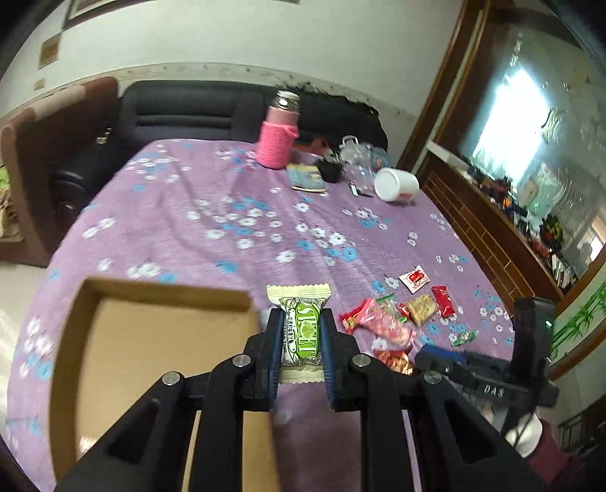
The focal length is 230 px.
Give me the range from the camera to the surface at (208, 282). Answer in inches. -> 10.6
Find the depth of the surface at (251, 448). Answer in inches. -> 6.0
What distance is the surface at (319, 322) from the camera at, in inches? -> 4.3
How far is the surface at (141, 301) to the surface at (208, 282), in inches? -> 3.5
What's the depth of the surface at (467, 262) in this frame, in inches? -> 18.6
